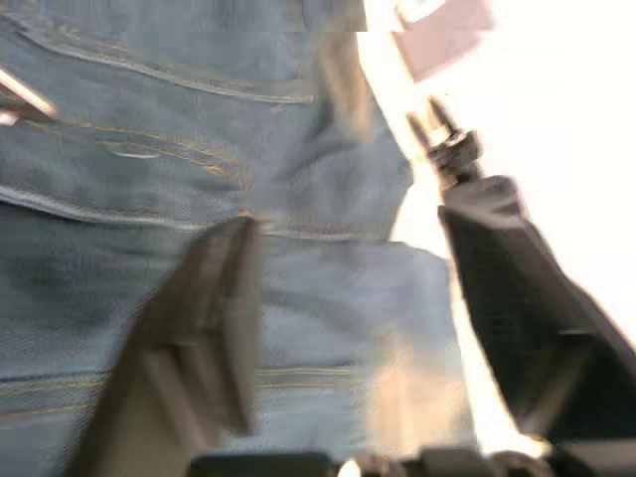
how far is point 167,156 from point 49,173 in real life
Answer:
0.051 meters.
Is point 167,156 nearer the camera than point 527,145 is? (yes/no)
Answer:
Yes.
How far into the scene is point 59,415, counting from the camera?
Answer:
0.110 meters.
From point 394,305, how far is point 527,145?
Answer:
0.444 meters.
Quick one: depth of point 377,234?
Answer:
0.275 meters.
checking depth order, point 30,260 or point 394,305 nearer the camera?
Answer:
Point 30,260.
